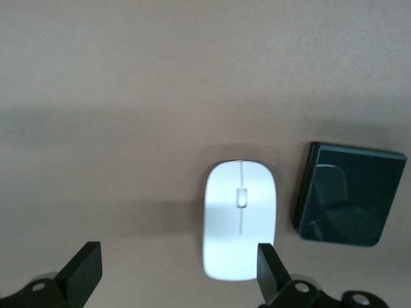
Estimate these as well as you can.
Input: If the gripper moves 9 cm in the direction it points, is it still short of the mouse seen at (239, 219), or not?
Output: nope
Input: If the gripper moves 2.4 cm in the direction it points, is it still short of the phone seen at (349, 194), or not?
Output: yep
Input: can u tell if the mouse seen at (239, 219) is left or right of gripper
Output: right
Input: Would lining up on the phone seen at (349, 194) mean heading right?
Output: yep
